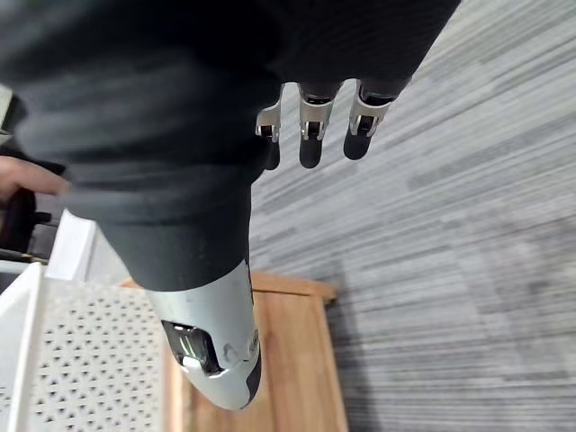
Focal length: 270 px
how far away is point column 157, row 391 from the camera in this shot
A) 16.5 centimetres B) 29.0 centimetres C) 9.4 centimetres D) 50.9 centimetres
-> B
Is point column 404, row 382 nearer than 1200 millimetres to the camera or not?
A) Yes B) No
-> A
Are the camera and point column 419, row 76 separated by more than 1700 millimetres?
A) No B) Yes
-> A
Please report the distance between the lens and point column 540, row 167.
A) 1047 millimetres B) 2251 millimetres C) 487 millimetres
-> C
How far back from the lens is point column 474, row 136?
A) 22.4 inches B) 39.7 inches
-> A
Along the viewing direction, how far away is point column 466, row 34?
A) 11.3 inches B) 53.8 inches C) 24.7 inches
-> C
